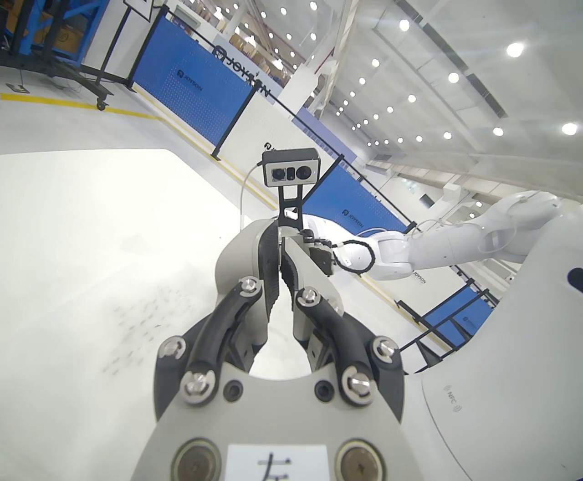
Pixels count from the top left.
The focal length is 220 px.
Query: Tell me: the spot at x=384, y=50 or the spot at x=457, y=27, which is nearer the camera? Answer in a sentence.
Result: Checking the spot at x=384, y=50 against the spot at x=457, y=27, the one with less depth is the spot at x=457, y=27.
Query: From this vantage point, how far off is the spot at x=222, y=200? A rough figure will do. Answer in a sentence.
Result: Seen from the camera, the spot at x=222, y=200 lies at a depth of 0.7m.
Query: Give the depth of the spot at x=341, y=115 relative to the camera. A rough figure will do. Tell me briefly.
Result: The spot at x=341, y=115 is at a depth of 6.2m.
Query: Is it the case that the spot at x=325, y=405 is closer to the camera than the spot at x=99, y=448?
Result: yes
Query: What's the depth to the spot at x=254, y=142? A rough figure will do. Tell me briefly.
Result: The camera is separated from the spot at x=254, y=142 by 3.2m.
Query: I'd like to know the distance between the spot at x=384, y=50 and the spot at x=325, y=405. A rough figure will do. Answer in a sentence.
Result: The distance separating the spot at x=384, y=50 and the spot at x=325, y=405 is roughly 6.3m.
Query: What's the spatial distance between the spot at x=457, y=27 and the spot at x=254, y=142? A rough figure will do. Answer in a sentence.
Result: The 3D distance between the spot at x=457, y=27 and the spot at x=254, y=142 comes to 3.8m.
